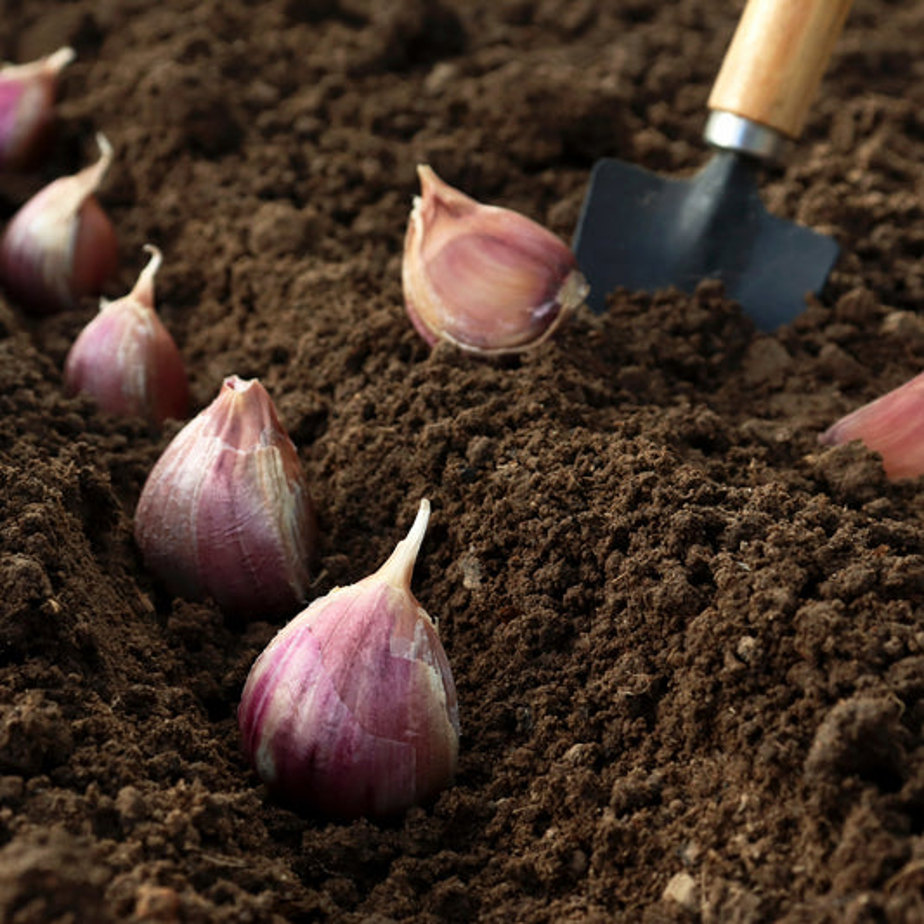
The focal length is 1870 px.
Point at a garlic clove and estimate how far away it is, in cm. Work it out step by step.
Position in the image: (356, 699)
Edges: (321, 810), (422, 501)
Size in pixels = sqrt((422 - 321)^2 + (810 - 501)^2) = 325 px
Real size: about 4.2 cm
Depth = focal length * real size / size in pixels = 1870 * 4.2 / 325 = 24.2 cm
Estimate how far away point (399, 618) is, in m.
0.24
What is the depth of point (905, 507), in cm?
27.4
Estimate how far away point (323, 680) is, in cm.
24.0
